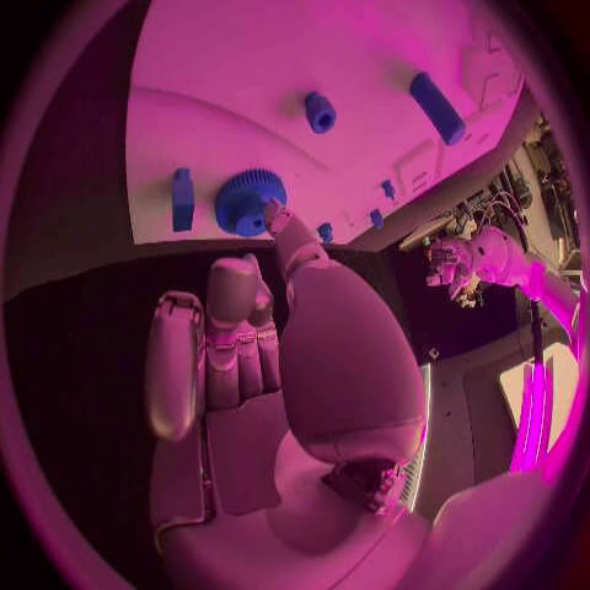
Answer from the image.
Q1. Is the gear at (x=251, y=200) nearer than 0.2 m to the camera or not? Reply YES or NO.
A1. YES

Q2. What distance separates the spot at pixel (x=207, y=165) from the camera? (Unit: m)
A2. about 0.084 m

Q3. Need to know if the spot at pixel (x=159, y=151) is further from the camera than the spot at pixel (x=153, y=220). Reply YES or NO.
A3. NO

